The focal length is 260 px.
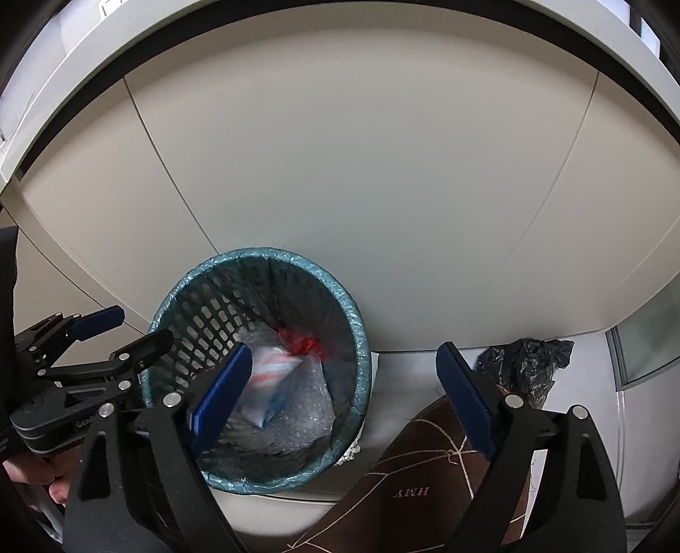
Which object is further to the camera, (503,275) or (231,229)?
(503,275)

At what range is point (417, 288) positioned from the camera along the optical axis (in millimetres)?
371

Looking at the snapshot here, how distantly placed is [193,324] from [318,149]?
0.955ft

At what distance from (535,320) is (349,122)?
22.12 inches

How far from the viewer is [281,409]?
0.346 meters

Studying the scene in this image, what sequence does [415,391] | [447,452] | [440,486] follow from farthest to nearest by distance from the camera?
[415,391]
[447,452]
[440,486]

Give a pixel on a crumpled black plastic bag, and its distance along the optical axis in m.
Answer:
(525, 362), 0.542 m

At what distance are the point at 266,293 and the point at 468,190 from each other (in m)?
0.288

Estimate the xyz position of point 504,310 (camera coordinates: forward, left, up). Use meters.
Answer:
(0.431, -0.300, -0.063)

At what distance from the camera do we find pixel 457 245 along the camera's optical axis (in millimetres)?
283

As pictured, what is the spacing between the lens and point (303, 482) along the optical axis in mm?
176

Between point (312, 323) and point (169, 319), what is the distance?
21.2 cm

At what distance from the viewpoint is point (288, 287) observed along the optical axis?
33.7 centimetres

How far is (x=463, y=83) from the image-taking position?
0.430 feet

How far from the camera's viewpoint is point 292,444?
31.2 centimetres

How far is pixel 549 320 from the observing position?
1.557 feet

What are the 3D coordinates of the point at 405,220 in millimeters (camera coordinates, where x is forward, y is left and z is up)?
(256, -59, 57)

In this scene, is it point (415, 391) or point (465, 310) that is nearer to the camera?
point (465, 310)

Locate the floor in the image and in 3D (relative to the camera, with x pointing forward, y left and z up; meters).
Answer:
(408, 374), at (0.667, -0.170, -0.266)
